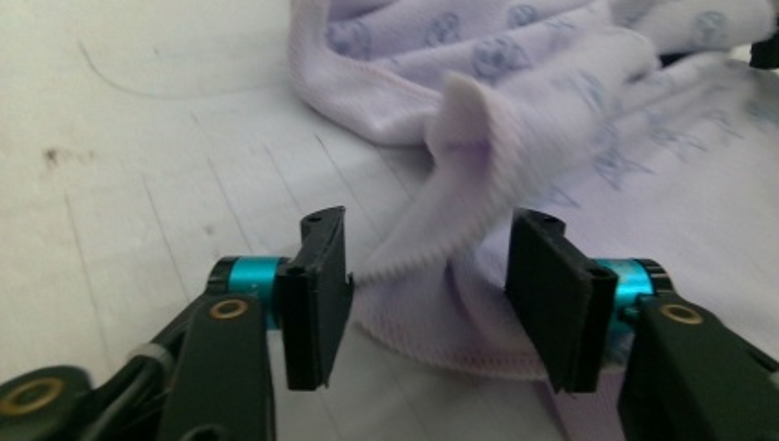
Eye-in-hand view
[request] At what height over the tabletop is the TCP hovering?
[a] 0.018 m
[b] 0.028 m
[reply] a
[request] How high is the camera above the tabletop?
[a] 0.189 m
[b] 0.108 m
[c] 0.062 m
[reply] b
